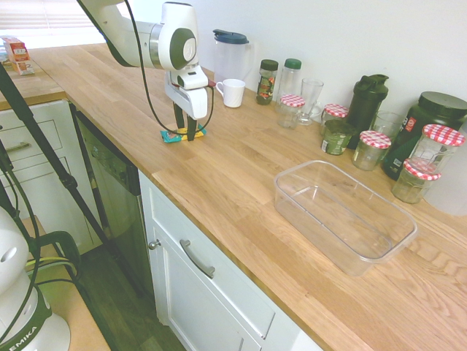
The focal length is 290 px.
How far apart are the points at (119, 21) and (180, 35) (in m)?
0.123
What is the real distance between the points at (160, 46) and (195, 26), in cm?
13.4
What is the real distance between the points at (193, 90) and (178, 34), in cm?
14.2
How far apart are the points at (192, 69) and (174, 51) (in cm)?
12.4
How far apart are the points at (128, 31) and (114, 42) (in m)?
0.037
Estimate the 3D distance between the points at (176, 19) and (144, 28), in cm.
7.3
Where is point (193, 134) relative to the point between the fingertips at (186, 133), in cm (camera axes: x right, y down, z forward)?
2.8, 1.0, -4.0
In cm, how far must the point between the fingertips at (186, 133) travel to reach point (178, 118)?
5.0
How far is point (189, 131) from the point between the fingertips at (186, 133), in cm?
5.7
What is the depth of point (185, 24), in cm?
63.6
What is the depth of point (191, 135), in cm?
82.8
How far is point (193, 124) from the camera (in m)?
0.803
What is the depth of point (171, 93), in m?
0.825
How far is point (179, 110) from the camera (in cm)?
85.6
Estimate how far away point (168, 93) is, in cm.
84.2
